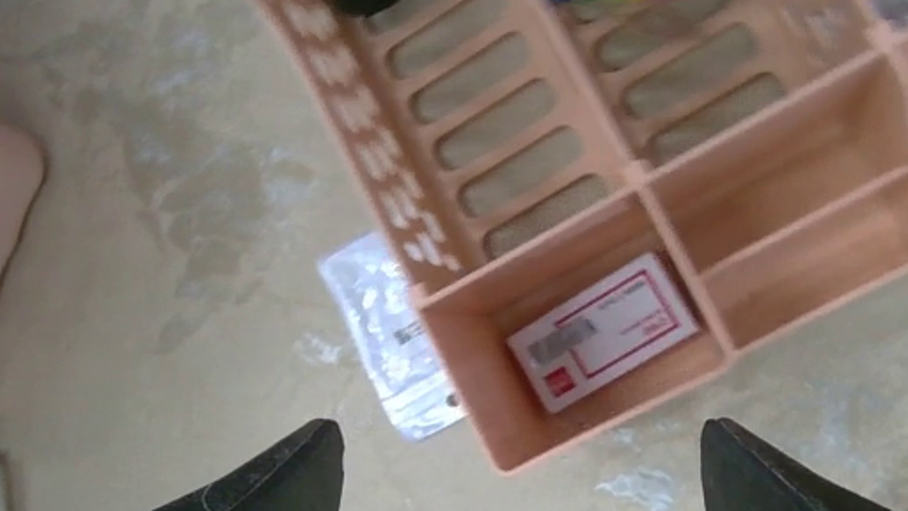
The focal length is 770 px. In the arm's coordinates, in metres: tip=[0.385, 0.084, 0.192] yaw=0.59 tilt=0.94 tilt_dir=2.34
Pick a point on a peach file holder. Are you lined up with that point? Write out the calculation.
Peach file holder: pixel (756, 137)
Spot straight below the gripper: (613, 405)
Gap right in the picture: about 0.051 m
Gap up in the picture: about 0.086 m
Picture right, in the arm's axes = (cos(yaw), sin(yaw)) = (cos(0.59), sin(0.59)) = (0.831, 0.556)
Picture up, in the arm's axes = (-sin(yaw), cos(yaw)) = (-0.556, 0.831)
Move = gap right * picture right + gap up * picture up = 0.051 * (0.831, 0.556) + 0.086 * (-0.556, 0.831) = (-0.005, 0.100) m
Target = tip + move = (0.385, 0.084) + (-0.005, 0.100) = (0.380, 0.184) m
Length of the move = sqrt((-0.005)^2 + 0.100^2) = 0.100 m
Lined up (within 0.02 m)? 0.100 >= 0.02, so no
